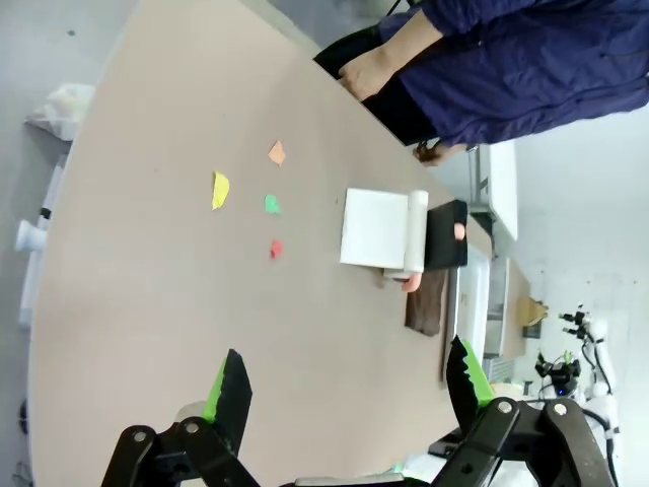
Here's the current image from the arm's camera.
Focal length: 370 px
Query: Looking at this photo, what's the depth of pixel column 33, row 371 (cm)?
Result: It's 19.5 cm away.
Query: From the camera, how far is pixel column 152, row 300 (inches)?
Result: 11.0 in, roughly.
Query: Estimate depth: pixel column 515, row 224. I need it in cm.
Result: 160.9 cm or so.
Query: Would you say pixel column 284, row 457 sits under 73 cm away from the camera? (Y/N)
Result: Y
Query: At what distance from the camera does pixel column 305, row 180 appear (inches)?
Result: Around 17.0 in.
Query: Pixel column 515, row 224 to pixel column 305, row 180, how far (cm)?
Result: They're about 149.5 cm apart.
